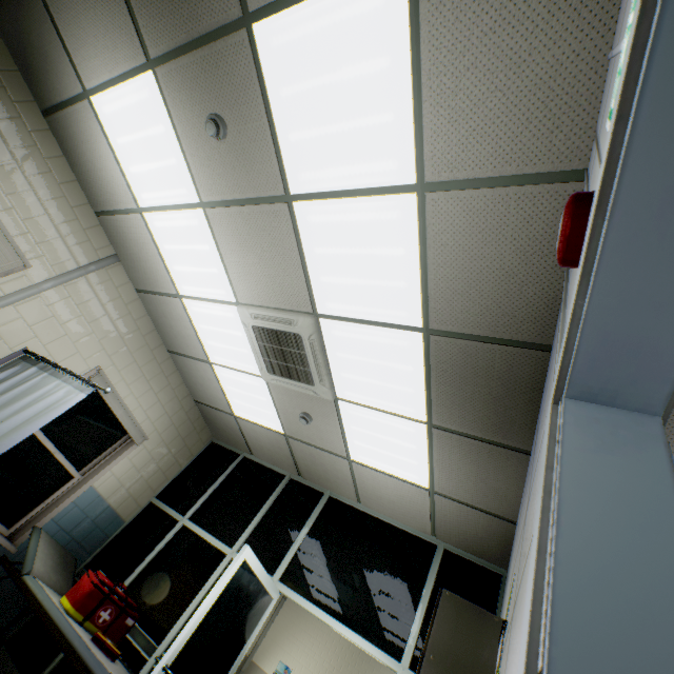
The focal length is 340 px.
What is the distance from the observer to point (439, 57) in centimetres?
163

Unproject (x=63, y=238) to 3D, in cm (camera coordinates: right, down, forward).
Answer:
(-310, -112, 382)

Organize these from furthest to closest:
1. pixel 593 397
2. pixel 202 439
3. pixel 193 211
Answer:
1. pixel 202 439
2. pixel 193 211
3. pixel 593 397

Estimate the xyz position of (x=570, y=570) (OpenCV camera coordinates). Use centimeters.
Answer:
(41, 41, 60)

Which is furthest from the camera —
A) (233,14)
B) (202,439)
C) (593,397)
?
(202,439)

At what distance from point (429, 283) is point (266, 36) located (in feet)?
5.82

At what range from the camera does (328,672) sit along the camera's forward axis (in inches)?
283

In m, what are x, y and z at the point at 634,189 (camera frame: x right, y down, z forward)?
(0.56, -0.28, 0.63)

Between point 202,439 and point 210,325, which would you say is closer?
point 210,325

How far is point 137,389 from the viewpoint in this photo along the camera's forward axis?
15.7 feet

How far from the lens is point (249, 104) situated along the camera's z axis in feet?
7.44

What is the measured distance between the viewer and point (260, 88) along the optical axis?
2172 mm

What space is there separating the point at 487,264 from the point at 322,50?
1.53m

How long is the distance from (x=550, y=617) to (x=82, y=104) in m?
4.53

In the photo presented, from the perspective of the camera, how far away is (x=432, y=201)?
2004 mm

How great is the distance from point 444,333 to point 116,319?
4.17 metres

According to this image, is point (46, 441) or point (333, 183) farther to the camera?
point (46, 441)

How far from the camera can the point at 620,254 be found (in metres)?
0.69

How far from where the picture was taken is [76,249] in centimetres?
393

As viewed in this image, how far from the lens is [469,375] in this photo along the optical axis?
2535 mm

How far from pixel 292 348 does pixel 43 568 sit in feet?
11.7

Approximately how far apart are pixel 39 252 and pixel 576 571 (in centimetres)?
495

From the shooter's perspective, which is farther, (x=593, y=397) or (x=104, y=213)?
(x=104, y=213)
